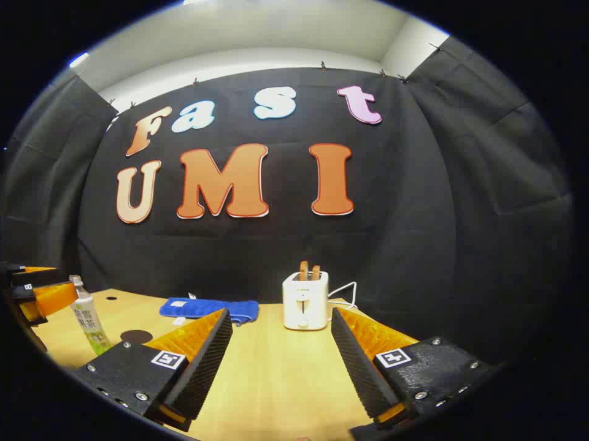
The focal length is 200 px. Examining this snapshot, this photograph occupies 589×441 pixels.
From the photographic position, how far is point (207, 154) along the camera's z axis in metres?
0.692

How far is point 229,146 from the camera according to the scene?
0.703 m

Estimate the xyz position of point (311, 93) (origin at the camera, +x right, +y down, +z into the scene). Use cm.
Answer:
(9.8, -68.1, 74.4)

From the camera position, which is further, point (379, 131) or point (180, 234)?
point (379, 131)

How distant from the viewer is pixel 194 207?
0.684 metres

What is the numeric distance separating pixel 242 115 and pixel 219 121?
9.9 centimetres

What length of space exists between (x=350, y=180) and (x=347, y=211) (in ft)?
0.451

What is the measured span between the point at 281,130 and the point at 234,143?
0.203 m

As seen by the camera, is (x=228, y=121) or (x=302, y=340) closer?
(x=302, y=340)

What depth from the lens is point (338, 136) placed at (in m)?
0.752

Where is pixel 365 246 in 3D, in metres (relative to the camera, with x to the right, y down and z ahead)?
(0.292, 0.118, 0.756)

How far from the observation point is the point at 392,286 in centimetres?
67.4

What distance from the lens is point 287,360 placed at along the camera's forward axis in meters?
0.313

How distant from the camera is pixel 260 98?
0.705 m

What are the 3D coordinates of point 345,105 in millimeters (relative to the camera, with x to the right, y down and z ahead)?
(251, -615, 761)

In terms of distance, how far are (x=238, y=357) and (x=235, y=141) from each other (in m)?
0.809

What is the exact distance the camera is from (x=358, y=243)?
754 mm

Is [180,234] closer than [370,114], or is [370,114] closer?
[180,234]

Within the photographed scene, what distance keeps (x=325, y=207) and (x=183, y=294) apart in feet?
2.301

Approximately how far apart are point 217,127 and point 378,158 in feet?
2.310

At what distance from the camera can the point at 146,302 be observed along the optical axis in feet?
1.843
